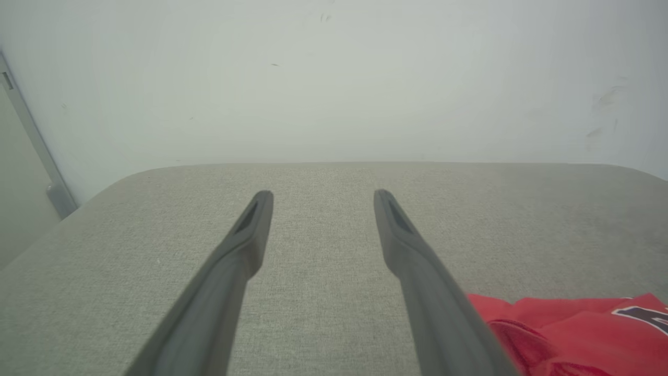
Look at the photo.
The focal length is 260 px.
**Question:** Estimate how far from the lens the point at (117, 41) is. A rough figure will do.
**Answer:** 20 in

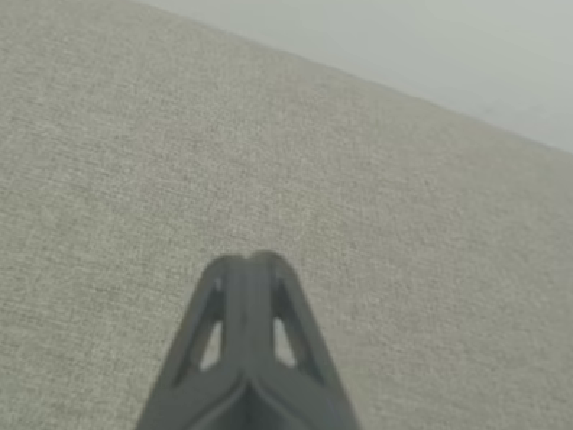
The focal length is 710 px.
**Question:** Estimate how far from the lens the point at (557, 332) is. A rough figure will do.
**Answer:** 12 in

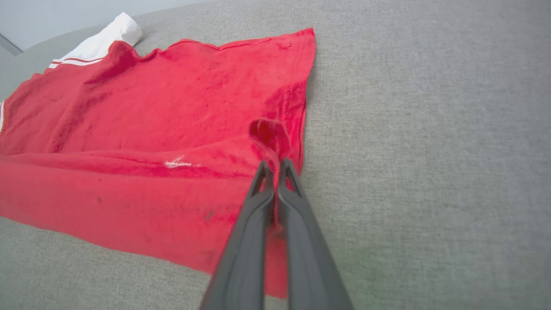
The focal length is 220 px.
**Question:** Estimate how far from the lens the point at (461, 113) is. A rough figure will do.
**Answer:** 6 in

